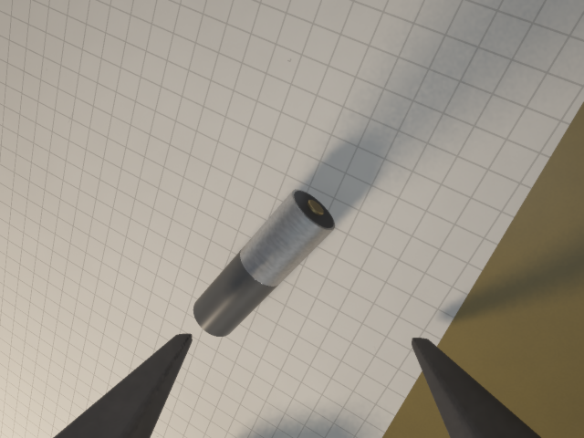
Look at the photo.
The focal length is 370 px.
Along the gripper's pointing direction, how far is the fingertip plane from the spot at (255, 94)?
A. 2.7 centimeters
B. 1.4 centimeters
A. 2.7 centimeters
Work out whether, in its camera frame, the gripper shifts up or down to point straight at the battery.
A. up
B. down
A. up
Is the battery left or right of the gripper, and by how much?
1.4 centimeters left
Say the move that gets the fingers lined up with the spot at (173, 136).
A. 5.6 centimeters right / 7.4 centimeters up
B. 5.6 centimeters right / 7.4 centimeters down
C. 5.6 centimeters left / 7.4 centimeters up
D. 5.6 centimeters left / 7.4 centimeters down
C. 5.6 centimeters left / 7.4 centimeters up
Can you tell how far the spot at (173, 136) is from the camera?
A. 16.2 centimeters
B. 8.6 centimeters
A. 16.2 centimeters
